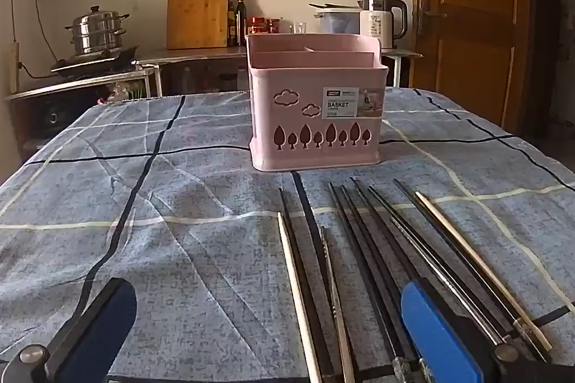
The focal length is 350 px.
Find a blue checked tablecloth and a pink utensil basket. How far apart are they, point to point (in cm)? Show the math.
Blue checked tablecloth: pixel (173, 241), depth ≈ 25.8 cm
Pink utensil basket: pixel (316, 107), depth ≈ 34.8 cm
Difference in the image plane ≈ 17.5 cm
Depth difference = 34.8 − 25.8 = 9.0 cm
Total distance = √(difference in the image plane² + depth difference²) = √(17.5² + 9.0²) = 19.7 cm
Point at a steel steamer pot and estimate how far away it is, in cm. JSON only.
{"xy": [97, 31], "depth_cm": 127.5}
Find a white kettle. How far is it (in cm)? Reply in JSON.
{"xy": [381, 17], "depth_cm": 124.3}
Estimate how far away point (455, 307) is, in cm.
18.6
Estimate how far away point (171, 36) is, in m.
1.573
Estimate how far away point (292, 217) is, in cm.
29.0
